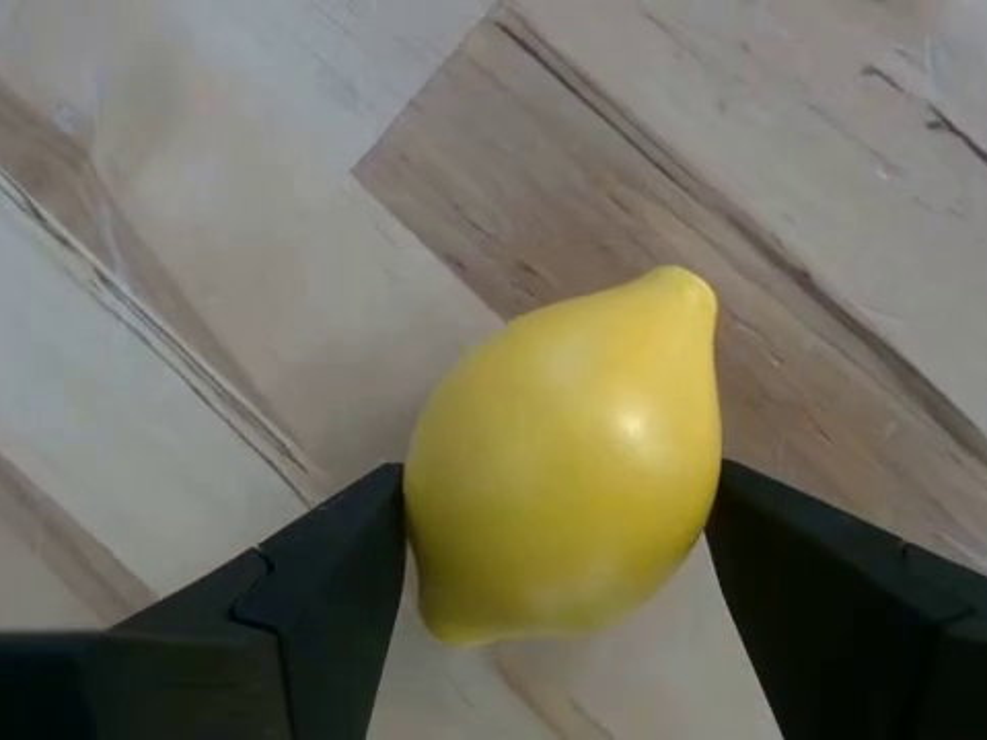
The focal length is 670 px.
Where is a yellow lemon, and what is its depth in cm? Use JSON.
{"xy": [566, 457], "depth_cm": 8.8}
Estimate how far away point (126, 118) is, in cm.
12.1
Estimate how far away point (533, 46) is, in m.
0.114
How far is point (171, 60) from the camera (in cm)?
11.9
